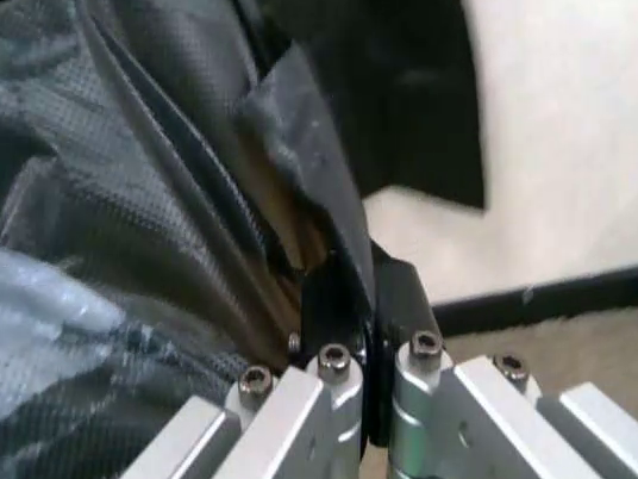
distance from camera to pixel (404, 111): 15 inches
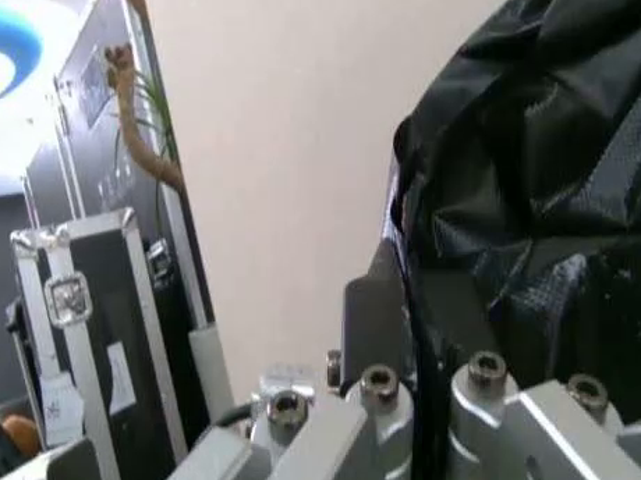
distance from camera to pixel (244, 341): 25 inches
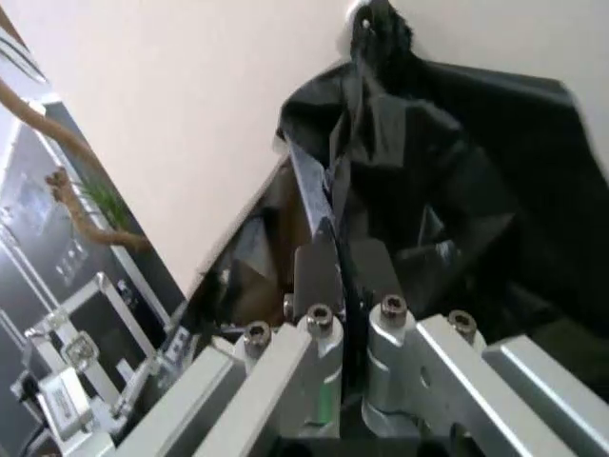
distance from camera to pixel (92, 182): 50 inches
